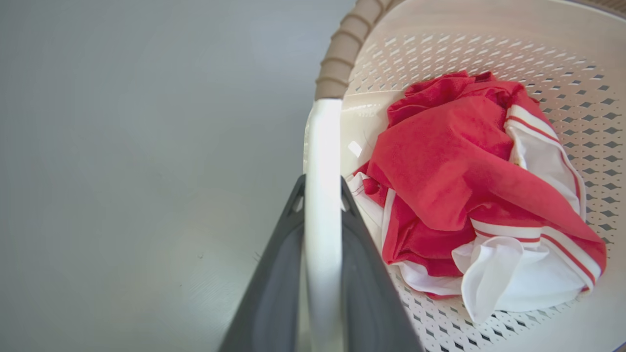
point (520, 236) camera depth (inches):
6.8
point (480, 275) z distance from camera (inches):
6.9
true distance point (379, 99) to point (480, 275) (inches):
6.5
point (419, 117) camera depth (inches):
7.3
depth at point (417, 68) (inches):
7.7
depth diff point (379, 99) - point (469, 217) (inches):
1.2
